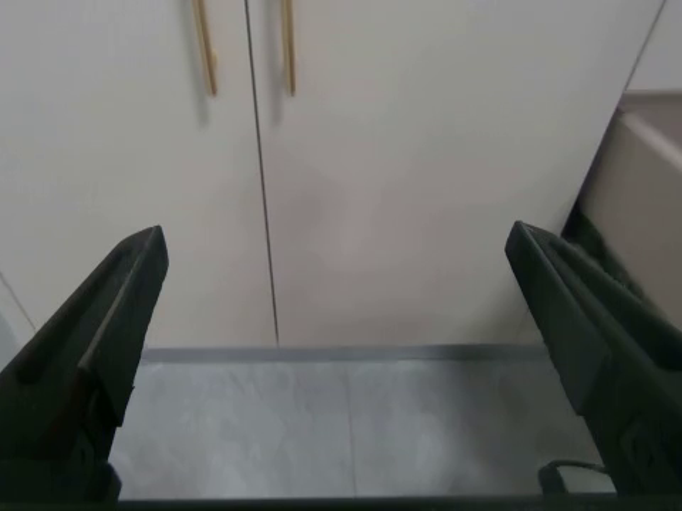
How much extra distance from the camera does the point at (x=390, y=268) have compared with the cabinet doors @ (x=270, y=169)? By about 11.4 centimetres.
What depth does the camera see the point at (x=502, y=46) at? Somewhere near 43.6 centimetres.
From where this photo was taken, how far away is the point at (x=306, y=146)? Estimated at 48.7 centimetres.
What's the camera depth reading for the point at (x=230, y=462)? The camera is 68.9 centimetres from the point at (x=230, y=462).
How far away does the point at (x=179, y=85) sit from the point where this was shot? 43.0 centimetres, roughly.
